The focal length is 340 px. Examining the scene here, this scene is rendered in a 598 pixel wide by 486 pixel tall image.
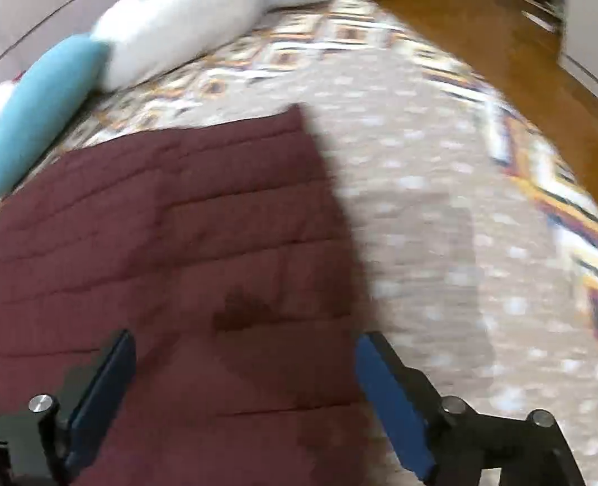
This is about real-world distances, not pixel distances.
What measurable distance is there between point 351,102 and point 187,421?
0.35m

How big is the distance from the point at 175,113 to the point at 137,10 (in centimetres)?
28.1

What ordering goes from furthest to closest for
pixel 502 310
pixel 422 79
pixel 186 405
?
pixel 422 79
pixel 502 310
pixel 186 405

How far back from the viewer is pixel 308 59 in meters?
0.47

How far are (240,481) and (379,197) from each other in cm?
23.4

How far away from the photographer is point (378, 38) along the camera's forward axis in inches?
18.09

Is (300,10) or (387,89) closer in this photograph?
(387,89)

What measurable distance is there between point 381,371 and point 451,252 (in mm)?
172

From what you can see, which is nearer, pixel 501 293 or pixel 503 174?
pixel 501 293

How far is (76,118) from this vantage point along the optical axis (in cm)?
64.1

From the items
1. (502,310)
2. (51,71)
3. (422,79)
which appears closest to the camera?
(502,310)

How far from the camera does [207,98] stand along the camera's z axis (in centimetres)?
47.8

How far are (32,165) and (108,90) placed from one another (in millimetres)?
238

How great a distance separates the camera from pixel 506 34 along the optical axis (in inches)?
51.71

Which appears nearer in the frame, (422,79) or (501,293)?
(501,293)

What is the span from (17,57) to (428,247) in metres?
2.25

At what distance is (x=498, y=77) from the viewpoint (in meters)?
1.15

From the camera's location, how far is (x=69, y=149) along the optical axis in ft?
1.84

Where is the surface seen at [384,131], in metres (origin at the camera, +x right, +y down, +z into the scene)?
(0.090, -0.112, 0.330)

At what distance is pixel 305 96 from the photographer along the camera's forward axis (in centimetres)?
39.9

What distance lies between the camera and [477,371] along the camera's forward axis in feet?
0.62

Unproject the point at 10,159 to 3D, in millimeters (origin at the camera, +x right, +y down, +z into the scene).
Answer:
(-581, -175, 505)

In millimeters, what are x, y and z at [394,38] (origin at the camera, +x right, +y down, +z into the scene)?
(159, -308, 449)
